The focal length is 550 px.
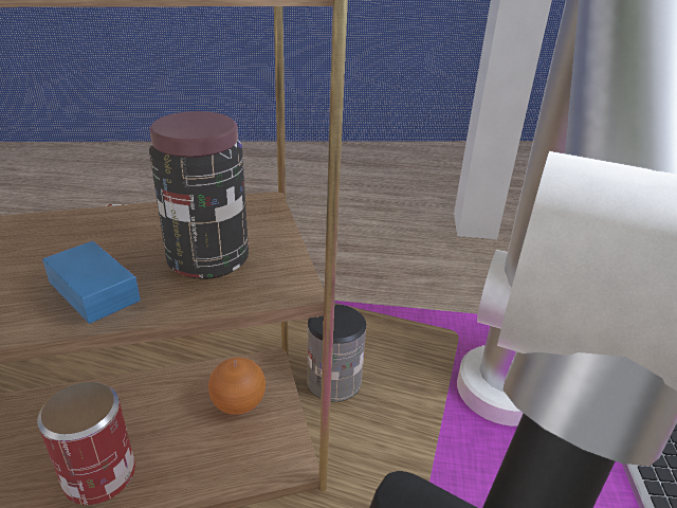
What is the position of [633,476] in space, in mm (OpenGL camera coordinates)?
(336, -254, -623)

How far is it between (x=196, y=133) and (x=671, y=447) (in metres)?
0.65

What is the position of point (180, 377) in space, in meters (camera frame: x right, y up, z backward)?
(-0.210, -0.163, -0.723)

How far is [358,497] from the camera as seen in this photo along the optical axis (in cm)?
60.1

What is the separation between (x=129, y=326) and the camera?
1.417ft

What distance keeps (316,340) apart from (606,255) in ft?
1.61

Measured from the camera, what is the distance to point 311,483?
59.9 centimetres

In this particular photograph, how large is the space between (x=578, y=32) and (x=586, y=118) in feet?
0.27

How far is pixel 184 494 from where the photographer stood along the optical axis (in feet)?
1.91

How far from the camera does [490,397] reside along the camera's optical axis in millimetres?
686

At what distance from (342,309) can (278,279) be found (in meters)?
0.22

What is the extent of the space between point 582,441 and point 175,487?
49.1 cm

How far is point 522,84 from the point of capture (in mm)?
2348

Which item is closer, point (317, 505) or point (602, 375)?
point (602, 375)

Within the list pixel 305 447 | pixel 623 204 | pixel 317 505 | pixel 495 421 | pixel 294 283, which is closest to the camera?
pixel 623 204

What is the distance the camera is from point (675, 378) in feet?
0.68

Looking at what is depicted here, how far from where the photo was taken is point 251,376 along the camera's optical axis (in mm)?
650

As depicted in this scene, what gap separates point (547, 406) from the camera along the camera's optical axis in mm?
229

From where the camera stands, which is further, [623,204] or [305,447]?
[305,447]

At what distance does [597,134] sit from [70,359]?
738 millimetres

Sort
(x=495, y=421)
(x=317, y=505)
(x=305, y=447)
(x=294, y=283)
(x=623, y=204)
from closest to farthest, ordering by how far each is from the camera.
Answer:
(x=623, y=204) → (x=294, y=283) → (x=317, y=505) → (x=305, y=447) → (x=495, y=421)

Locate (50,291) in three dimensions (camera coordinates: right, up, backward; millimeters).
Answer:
(-246, -32, -466)
